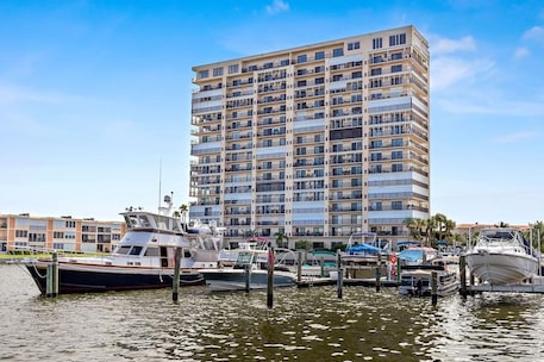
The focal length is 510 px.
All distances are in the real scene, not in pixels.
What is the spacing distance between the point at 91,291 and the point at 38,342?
19.6m

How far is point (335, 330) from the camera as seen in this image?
2032 cm

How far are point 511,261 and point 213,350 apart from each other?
22561mm

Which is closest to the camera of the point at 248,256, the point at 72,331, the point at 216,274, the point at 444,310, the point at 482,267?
the point at 72,331

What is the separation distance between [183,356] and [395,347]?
7.07 m

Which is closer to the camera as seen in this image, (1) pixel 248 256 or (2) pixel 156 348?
(2) pixel 156 348

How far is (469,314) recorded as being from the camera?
992 inches

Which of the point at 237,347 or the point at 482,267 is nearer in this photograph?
the point at 237,347

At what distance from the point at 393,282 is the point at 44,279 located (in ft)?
88.0

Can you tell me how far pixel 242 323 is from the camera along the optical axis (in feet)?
73.3

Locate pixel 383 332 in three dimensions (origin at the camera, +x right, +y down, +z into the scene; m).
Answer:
(4.47, 6.08, 19.68)

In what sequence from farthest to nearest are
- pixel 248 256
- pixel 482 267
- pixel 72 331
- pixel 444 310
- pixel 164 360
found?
pixel 248 256 > pixel 482 267 > pixel 444 310 > pixel 72 331 > pixel 164 360

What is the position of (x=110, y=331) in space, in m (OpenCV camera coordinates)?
(-6.40, 6.00, 20.25)

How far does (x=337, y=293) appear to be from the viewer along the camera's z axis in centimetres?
3633

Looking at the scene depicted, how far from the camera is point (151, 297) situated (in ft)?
114

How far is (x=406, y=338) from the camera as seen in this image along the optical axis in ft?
60.3

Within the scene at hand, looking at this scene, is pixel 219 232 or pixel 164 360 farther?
pixel 219 232

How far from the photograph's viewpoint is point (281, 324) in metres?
21.9

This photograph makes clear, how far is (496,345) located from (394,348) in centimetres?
381

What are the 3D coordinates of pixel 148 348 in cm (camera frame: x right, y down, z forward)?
(-410, 558, 1687)

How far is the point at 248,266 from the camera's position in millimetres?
37836

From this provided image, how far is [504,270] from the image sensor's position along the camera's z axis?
1245 inches

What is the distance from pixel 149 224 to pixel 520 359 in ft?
104
